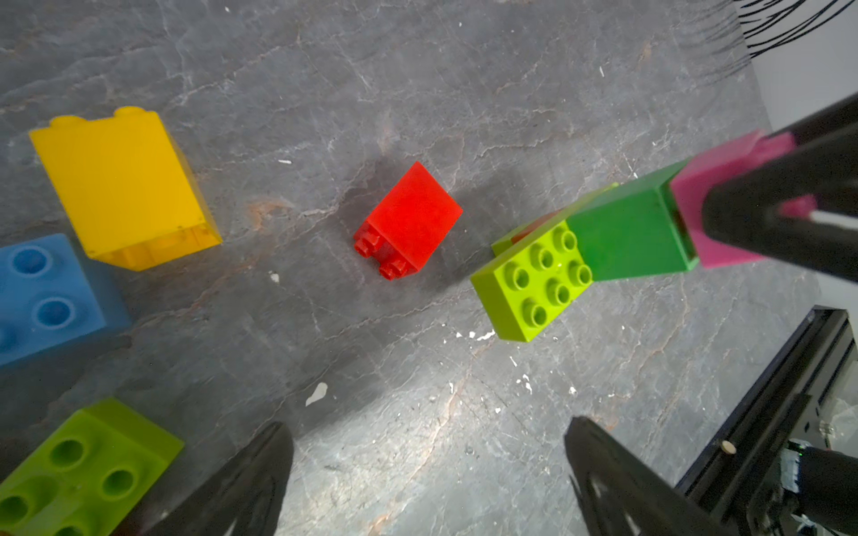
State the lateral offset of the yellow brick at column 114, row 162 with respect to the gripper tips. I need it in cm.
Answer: 9.8 to the left
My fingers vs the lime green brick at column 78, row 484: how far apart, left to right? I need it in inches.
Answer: 4.1 to the left
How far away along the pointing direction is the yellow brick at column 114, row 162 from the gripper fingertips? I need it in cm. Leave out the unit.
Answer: 3.7
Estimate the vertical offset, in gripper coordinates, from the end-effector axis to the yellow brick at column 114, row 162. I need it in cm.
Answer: 7.4 up
